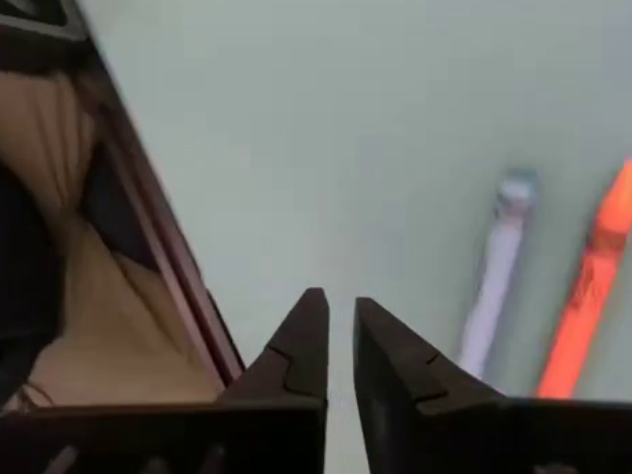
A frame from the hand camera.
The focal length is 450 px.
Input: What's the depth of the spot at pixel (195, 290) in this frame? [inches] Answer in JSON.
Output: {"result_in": 8.2}
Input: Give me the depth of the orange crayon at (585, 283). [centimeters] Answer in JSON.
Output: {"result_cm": 13.1}
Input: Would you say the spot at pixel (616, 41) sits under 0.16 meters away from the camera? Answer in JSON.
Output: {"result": true}
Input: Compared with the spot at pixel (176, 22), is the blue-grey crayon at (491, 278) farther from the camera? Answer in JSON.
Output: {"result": false}
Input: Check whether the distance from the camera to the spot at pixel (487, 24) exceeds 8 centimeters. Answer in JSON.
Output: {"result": true}
